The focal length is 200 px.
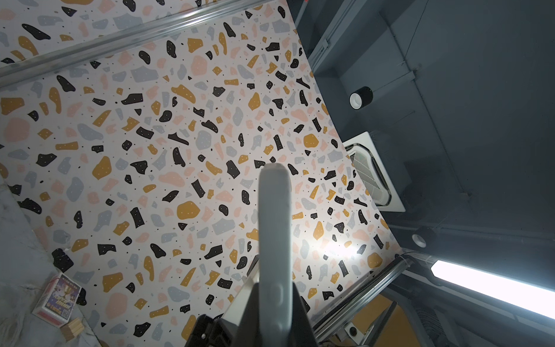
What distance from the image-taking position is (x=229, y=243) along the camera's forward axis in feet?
2.101

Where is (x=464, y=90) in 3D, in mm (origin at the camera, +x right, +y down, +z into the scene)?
(1835, -757, 2051)

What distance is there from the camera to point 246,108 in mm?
711

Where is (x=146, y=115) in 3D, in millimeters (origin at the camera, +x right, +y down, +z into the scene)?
(-400, -165, 601)

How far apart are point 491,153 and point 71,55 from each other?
10.192 feet

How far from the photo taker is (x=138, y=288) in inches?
21.34

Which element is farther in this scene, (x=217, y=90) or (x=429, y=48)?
(x=429, y=48)

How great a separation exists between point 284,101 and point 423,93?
7.729 ft

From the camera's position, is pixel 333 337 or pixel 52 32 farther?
pixel 333 337

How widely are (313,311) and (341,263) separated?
187 mm

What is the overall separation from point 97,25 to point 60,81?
0.576 feet

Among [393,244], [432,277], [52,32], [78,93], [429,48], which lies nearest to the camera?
[52,32]

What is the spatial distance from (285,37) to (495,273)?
93.6cm

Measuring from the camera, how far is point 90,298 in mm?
503

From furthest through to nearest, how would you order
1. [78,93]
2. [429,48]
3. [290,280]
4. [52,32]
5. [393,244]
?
1. [429,48]
2. [393,244]
3. [78,93]
4. [52,32]
5. [290,280]

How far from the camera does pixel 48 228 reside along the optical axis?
495 mm

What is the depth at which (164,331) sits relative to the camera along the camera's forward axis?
21.59 inches

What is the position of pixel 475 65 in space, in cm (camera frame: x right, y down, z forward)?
(179.8, -91.9, 191.6)

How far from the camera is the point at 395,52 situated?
95.31 inches

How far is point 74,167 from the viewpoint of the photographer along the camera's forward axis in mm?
529

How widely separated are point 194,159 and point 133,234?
0.268 metres

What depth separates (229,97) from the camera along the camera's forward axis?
2.273 feet

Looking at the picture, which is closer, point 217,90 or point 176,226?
point 176,226
